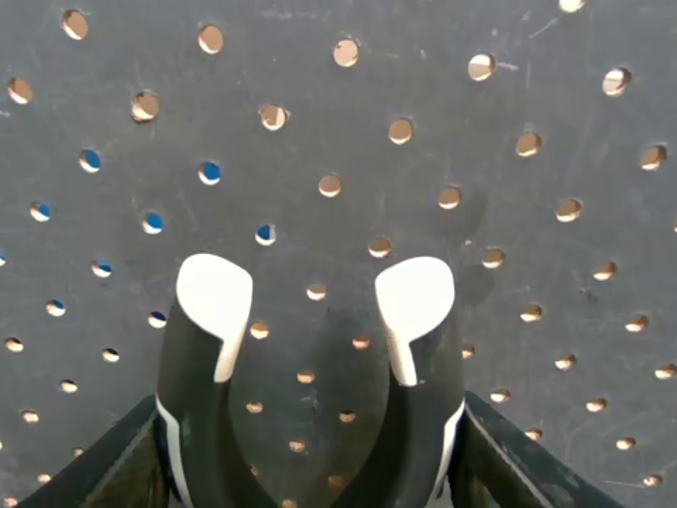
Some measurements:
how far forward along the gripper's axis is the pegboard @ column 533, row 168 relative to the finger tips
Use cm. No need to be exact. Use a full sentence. The axial distance from the jaws to the pegboard @ column 533, row 168 is 3 cm.
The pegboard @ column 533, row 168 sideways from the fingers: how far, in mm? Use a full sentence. Taken left-right from the claw, the pegboard @ column 533, row 168 is located 48 mm right.
